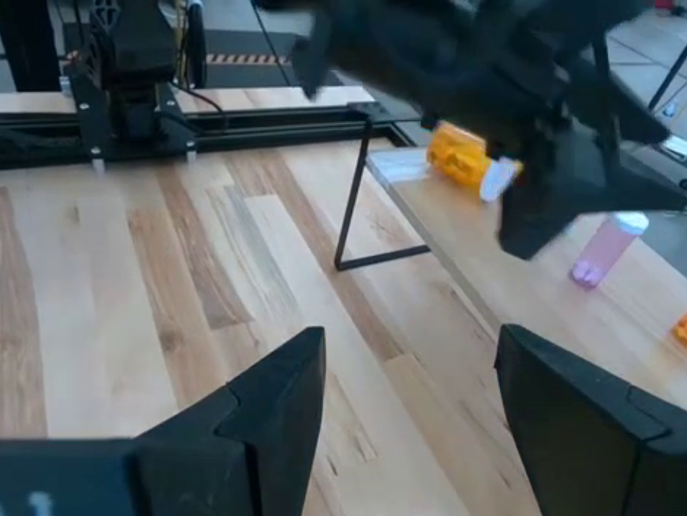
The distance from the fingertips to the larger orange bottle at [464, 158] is 33cm.
